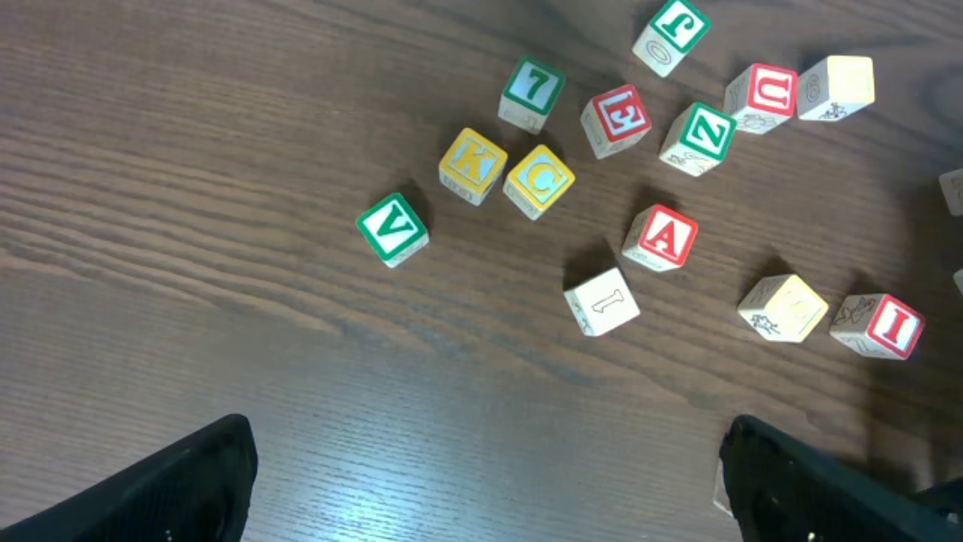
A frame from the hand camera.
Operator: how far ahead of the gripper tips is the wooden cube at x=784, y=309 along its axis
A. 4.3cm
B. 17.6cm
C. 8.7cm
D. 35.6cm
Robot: B. 17.6cm
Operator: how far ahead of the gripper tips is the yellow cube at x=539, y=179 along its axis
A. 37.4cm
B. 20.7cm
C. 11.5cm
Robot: B. 20.7cm
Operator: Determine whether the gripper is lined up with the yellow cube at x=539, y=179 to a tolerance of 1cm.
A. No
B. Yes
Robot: A. No
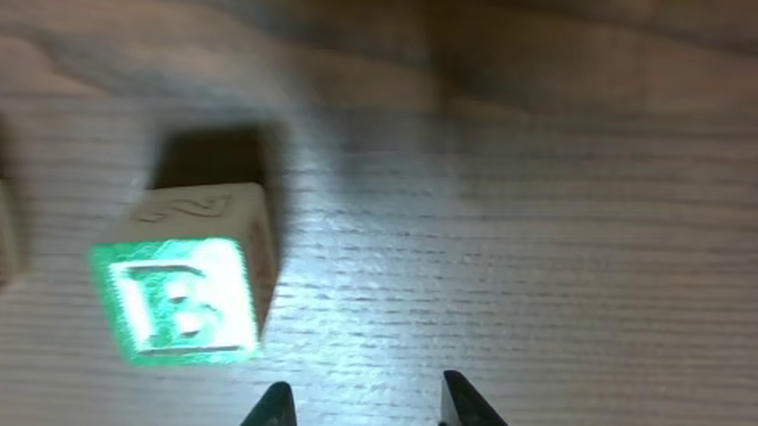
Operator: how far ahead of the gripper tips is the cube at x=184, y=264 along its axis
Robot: 1.7cm
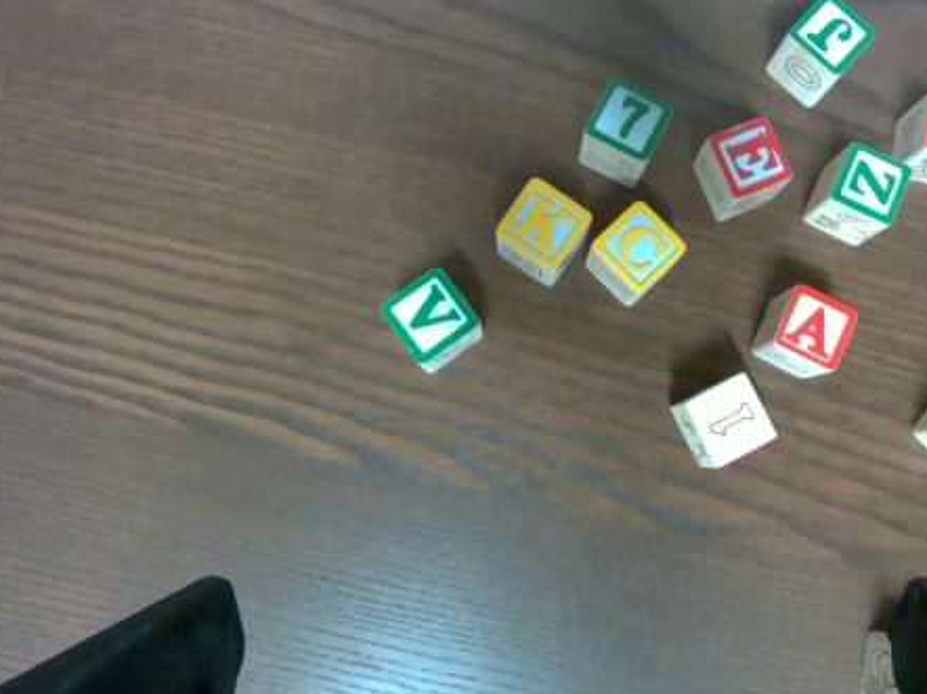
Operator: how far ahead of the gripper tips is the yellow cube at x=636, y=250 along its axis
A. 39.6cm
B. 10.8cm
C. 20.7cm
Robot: C. 20.7cm
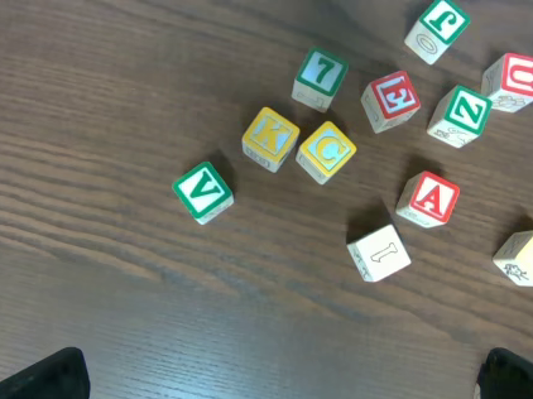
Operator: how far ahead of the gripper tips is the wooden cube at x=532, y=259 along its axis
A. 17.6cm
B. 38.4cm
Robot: A. 17.6cm
